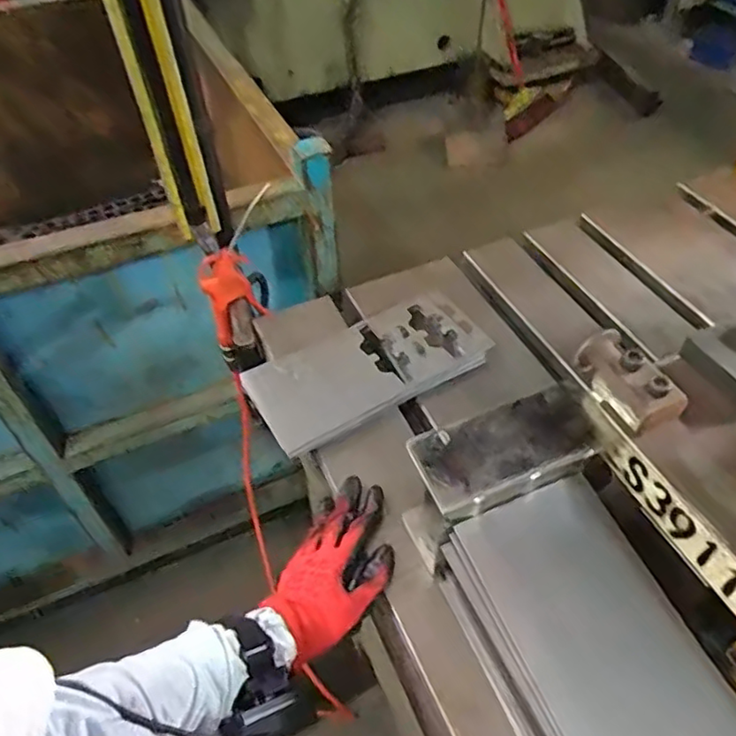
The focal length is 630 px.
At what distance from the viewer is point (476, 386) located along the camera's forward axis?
30.91 inches

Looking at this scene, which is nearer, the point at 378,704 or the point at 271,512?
the point at 378,704

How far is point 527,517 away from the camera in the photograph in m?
0.51

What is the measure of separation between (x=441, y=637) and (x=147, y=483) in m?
1.01

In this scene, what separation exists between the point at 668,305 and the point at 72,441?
1051 millimetres

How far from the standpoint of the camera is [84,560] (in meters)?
1.49

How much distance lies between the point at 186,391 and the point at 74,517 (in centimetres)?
38.5

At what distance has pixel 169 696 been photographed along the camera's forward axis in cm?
43.9

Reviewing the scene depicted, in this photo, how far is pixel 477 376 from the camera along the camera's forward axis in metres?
0.78

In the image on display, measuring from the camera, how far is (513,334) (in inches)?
30.91

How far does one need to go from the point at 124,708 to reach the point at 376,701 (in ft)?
3.34

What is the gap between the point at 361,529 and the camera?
0.58m

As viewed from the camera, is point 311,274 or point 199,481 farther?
point 199,481

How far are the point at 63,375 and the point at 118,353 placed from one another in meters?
0.13

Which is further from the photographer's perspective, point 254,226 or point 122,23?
point 254,226

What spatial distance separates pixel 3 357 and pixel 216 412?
0.41 metres

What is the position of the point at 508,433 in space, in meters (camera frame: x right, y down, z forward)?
(0.115, 0.054, 0.515)

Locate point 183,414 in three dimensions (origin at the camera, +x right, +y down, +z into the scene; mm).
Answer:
(-376, 95, 1274)

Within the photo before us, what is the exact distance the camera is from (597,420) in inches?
20.47

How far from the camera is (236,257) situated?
79.5 cm

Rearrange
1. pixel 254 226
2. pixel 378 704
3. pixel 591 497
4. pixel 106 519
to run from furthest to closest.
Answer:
pixel 106 519
pixel 378 704
pixel 254 226
pixel 591 497

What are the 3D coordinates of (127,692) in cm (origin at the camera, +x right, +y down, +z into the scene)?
(-16.2, 21.8, 42.0)

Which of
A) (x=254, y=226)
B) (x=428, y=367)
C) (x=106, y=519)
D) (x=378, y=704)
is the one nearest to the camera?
(x=428, y=367)
